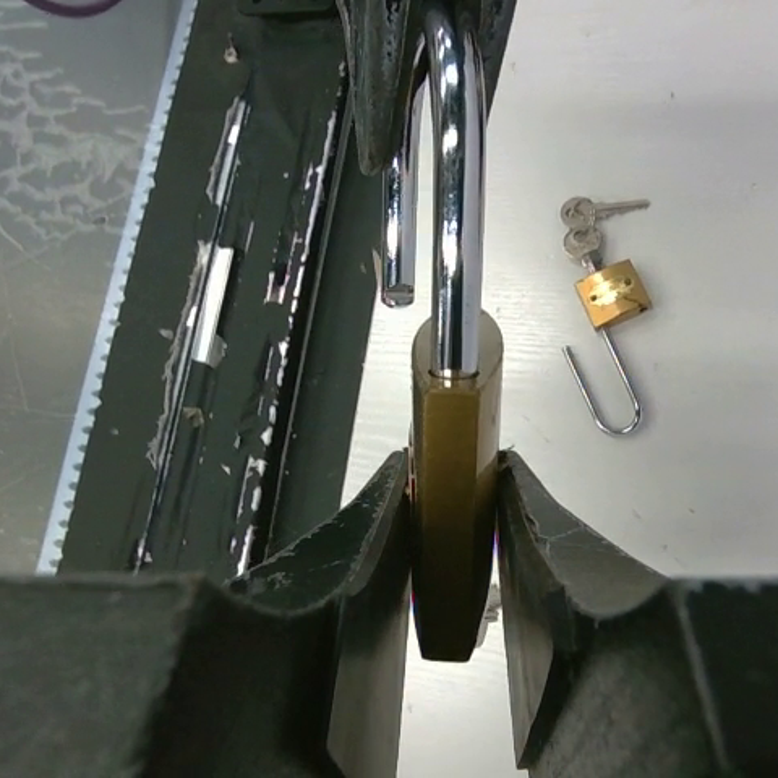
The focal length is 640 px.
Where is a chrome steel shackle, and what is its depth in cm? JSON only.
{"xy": [448, 60], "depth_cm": 9.1}
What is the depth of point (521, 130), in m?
0.351
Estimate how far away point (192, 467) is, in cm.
34.7
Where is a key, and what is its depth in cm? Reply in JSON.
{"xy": [581, 211], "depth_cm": 33.0}
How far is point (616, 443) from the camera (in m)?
0.304
